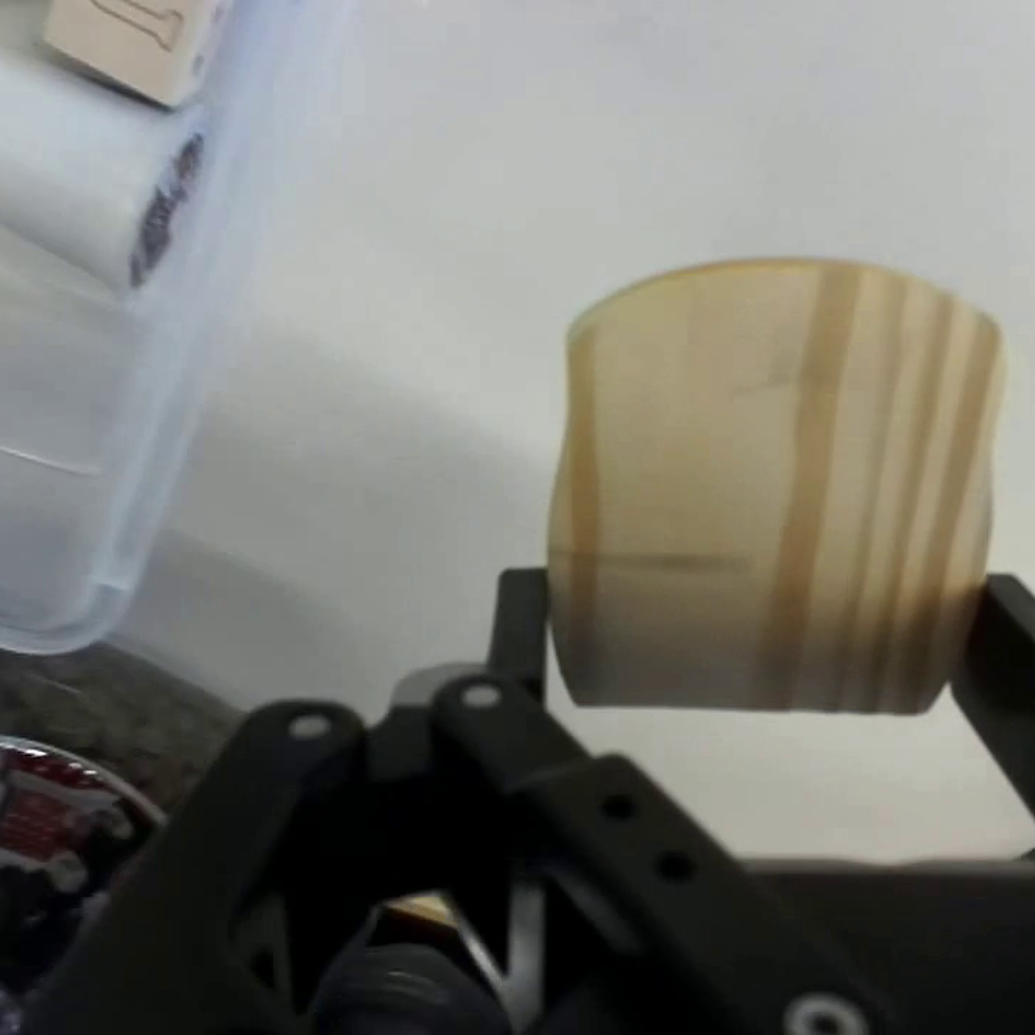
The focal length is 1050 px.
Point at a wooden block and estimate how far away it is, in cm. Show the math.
Location: (769, 512)
Edge pixels: (558, 477), (988, 491)
Span in the image = sqrt((988 - 558)**2 + (491 - 477)**2) = 430 px
True span ~ 6.0 cm
Distance = focal length * true span / span in the image = 1050 * 6.0 / 430 = 14.7 cm
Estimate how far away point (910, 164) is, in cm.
29.4
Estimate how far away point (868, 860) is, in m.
0.435
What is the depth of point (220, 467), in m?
0.324
